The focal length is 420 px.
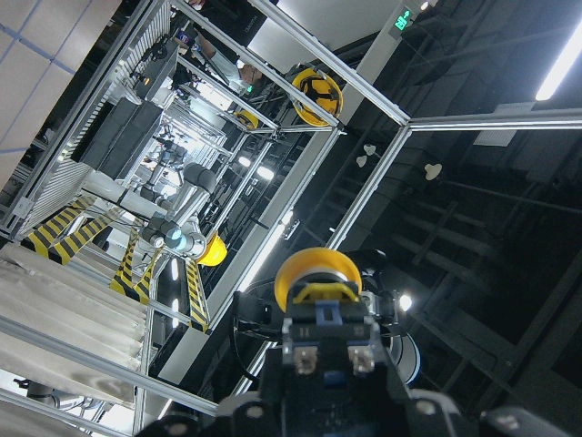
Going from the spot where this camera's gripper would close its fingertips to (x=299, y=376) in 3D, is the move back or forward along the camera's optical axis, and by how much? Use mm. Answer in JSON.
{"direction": "back", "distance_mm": 31}

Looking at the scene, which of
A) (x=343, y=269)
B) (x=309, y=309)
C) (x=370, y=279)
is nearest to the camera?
(x=309, y=309)

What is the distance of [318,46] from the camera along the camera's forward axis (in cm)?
135.9

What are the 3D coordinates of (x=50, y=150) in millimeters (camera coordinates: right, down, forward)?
(-977, -268, 1678)

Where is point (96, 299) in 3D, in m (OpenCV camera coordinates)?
(-1.281, 0.526, 2.717)

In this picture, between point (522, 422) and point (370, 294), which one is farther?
point (370, 294)

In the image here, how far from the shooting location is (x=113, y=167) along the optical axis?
6.493 feet

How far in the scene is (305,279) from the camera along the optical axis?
0.17 meters

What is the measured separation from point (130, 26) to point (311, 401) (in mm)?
1868

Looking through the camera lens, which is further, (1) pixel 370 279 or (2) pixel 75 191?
(2) pixel 75 191

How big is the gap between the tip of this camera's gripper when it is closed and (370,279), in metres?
0.31

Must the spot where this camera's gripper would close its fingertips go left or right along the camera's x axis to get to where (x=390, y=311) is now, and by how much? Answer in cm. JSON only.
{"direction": "right", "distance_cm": 6.2}

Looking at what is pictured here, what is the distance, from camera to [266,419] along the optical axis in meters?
0.11

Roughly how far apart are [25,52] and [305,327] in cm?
86.8

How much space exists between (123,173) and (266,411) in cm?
209.5

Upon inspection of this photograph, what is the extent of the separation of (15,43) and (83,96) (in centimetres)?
104.1

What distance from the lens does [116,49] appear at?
1.68m

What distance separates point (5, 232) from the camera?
1.73 metres

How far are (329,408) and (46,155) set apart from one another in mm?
1874

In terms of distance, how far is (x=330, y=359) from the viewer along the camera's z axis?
13.6 cm

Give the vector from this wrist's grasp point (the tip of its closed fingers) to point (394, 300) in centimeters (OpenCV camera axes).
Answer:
(6.7, 0.7, 17.3)

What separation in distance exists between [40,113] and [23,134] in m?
0.07

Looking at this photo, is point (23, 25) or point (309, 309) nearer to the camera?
point (309, 309)

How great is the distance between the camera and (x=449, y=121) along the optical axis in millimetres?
1315

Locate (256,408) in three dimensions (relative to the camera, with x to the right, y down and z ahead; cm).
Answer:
(-1.0, 5.1, 11.3)

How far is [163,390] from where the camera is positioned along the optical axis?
51.51 inches

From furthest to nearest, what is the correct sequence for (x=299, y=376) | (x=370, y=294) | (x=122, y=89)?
(x=122, y=89), (x=370, y=294), (x=299, y=376)
